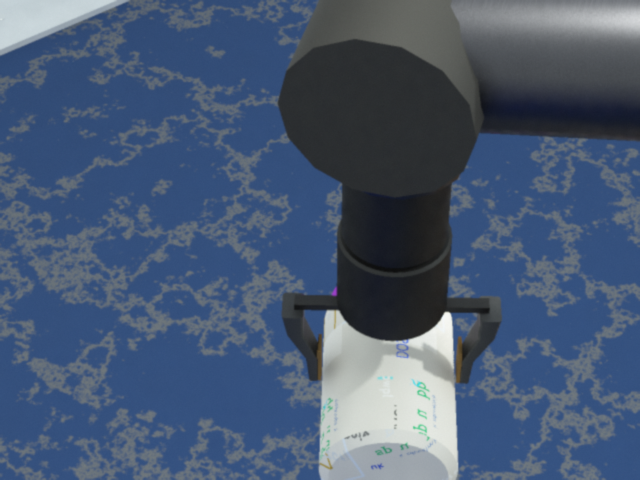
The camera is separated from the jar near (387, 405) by 1.0 metres.
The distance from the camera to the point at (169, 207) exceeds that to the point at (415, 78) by 1.7 metres.
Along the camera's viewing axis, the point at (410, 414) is 1.0 metres out.
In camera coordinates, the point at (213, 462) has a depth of 2.1 metres.
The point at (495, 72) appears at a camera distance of 0.8 metres.
